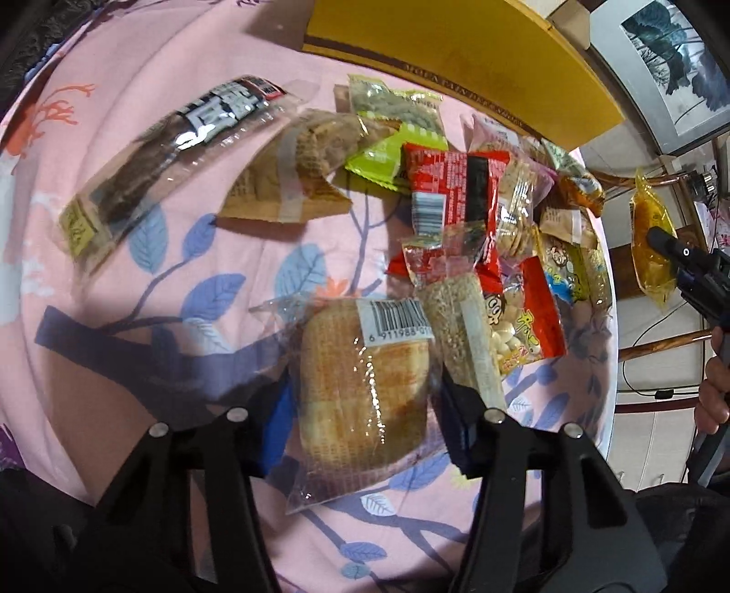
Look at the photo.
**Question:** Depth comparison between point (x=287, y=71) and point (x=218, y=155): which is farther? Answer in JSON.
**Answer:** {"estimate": "point (x=287, y=71)"}

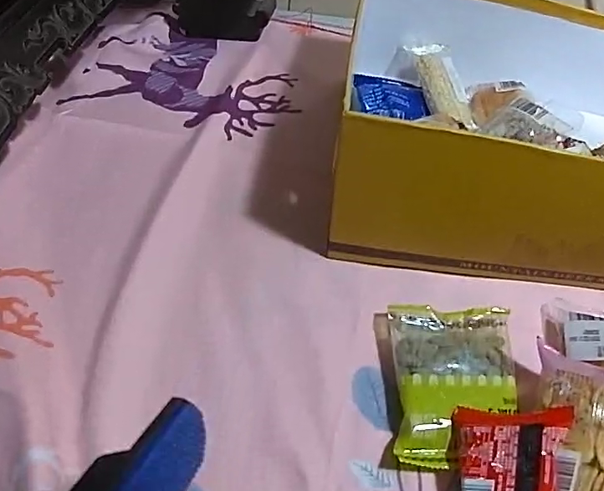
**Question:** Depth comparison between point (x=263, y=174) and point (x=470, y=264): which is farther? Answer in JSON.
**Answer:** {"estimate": "point (x=263, y=174)"}

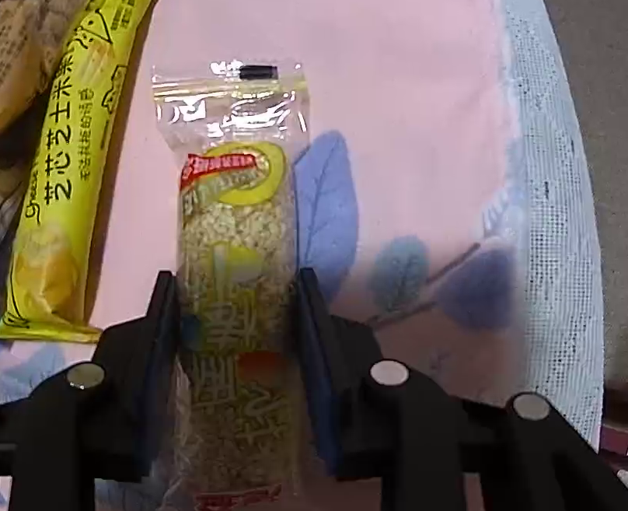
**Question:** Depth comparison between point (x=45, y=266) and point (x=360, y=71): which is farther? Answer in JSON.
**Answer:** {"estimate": "point (x=360, y=71)"}

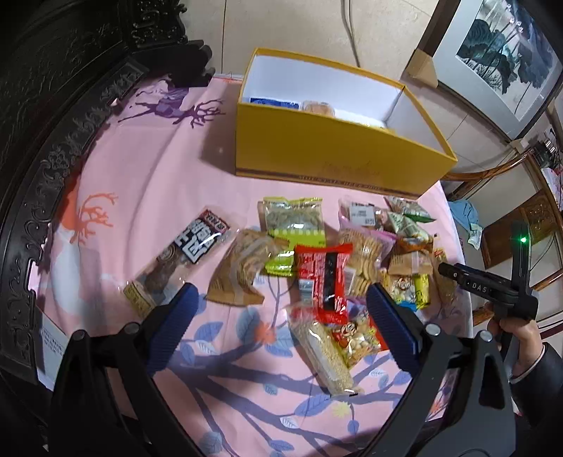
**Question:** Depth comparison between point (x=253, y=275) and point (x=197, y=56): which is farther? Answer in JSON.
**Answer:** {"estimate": "point (x=197, y=56)"}

